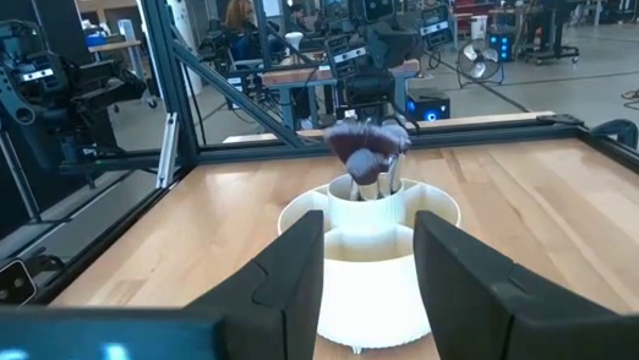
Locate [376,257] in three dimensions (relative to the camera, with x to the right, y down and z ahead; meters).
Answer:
(0.045, 0.061, 0.313)

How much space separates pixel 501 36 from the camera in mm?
4015

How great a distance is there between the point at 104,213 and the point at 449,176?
53.3cm

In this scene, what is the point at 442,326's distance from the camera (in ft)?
0.284

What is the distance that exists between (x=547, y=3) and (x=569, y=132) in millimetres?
4270

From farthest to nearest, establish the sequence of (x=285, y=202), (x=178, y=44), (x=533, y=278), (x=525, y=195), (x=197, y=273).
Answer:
(x=178, y=44) > (x=285, y=202) > (x=525, y=195) > (x=197, y=273) > (x=533, y=278)

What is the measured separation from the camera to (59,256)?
51.2 centimetres

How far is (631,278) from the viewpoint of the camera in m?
0.357

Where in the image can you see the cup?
(366, 257)

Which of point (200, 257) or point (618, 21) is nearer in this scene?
point (200, 257)

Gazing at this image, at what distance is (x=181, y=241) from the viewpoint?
519 millimetres

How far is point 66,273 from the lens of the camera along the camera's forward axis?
1.530 ft

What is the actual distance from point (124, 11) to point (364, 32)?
3.862 metres

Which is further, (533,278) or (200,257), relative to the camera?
(200,257)

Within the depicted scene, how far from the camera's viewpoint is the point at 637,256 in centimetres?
38.3

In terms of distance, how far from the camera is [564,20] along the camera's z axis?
412.6 centimetres

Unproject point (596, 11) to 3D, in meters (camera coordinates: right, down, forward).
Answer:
(2.970, -1.801, 4.136)

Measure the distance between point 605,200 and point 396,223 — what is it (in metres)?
0.343
